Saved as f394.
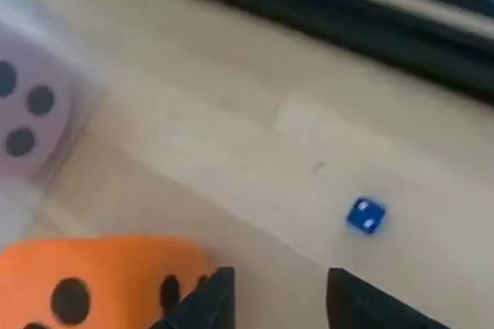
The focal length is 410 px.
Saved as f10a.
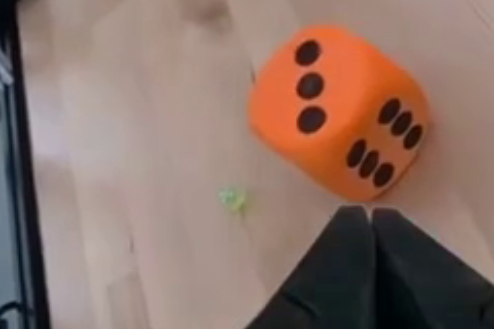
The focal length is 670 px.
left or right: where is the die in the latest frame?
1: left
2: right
2
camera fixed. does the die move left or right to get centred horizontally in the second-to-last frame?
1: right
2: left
2
